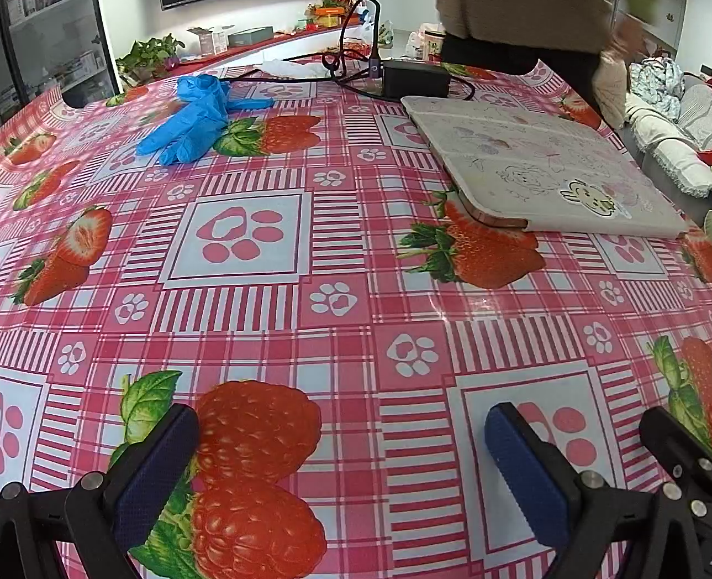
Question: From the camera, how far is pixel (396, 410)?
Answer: 112 mm

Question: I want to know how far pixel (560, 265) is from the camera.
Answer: 164 mm

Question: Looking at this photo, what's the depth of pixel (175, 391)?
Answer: 112 mm

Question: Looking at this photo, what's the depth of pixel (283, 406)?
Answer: 111 mm

